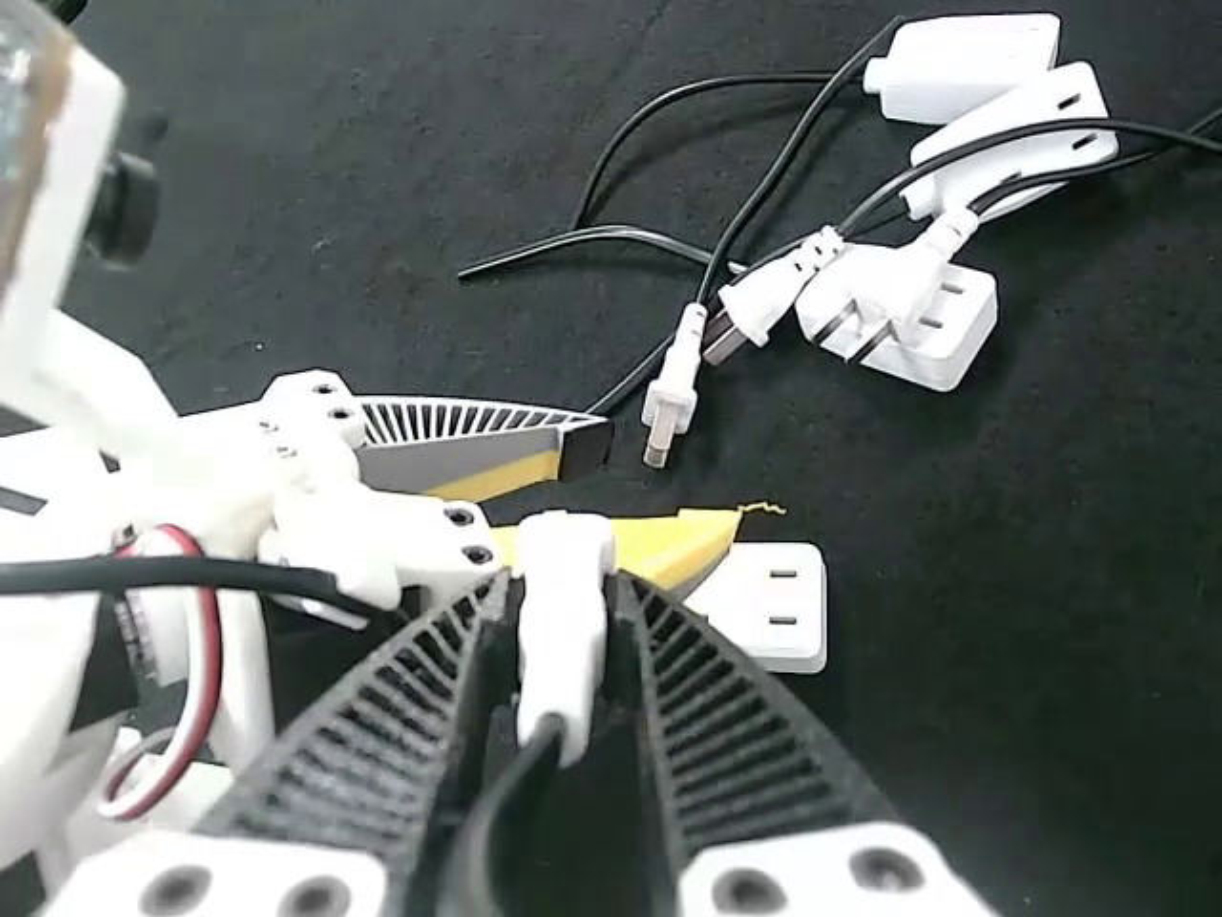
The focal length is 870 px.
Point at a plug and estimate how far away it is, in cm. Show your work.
Position in the image: (568, 633)
Edge pixels: (518, 639), (606, 639)
Span in pixels = 606 − 518 = 88 px
Actual span ≈ 1.2 cm
Depth = focal length × actual span ÷ span in pixels = 870 × 1.2 ÷ 88 = 11.9 cm
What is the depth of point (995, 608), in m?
0.22
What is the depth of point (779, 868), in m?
0.07
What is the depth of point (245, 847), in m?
0.08
